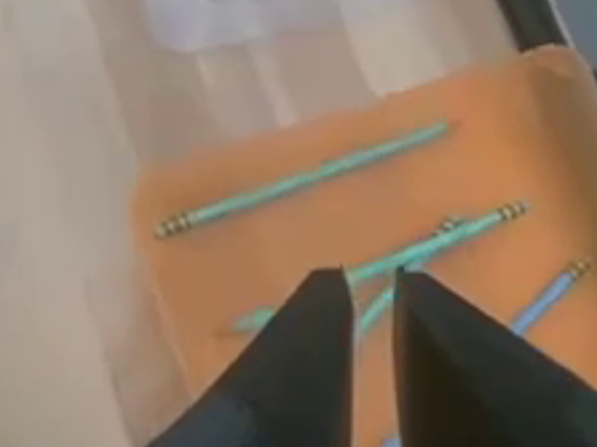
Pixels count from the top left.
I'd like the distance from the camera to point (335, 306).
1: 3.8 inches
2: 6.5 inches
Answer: 1
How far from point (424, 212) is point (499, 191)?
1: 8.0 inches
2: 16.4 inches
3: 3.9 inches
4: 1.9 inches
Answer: 4
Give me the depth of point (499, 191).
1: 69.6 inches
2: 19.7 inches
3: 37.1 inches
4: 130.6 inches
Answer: 2
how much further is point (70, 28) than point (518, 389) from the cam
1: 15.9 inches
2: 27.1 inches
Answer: 1
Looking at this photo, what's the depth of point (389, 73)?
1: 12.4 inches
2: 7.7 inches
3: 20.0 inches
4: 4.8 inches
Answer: 3
